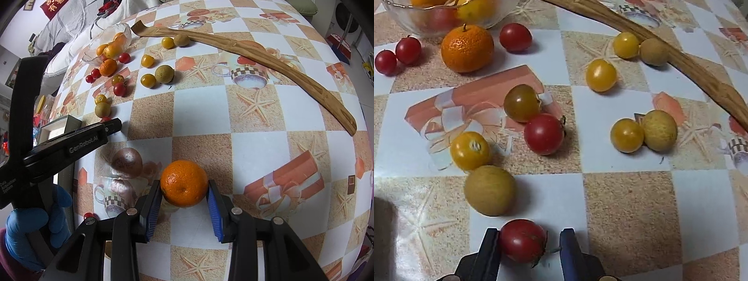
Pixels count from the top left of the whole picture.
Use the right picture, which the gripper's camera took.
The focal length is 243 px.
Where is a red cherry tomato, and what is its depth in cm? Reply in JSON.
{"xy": [522, 240], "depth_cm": 11.0}
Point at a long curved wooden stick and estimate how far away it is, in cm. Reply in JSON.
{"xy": [685, 61], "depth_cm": 17.3}
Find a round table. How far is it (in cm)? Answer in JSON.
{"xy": [627, 203], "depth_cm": 13.9}
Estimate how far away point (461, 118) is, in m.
0.149
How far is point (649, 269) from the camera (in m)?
0.127
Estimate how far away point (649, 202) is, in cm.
14.0
